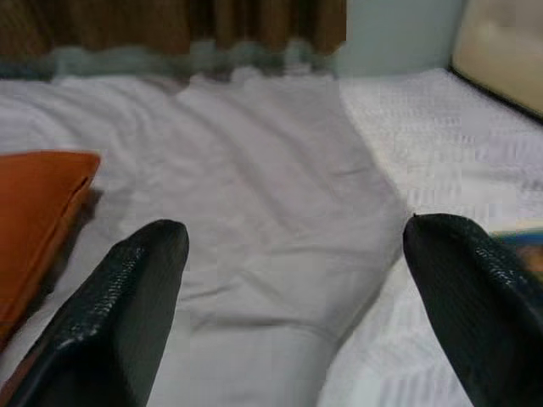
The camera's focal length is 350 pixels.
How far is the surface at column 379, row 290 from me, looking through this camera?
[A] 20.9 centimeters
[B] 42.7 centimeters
[B] 42.7 centimeters
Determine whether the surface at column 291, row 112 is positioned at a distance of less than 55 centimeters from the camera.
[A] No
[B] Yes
[A] No
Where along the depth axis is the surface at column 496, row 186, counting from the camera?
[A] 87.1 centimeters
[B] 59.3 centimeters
[B] 59.3 centimeters
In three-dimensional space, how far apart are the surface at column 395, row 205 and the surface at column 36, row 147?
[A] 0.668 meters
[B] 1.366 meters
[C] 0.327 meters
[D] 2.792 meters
[A] 0.668 meters
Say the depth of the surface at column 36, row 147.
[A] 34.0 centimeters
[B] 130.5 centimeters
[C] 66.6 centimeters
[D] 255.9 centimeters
[C] 66.6 centimeters
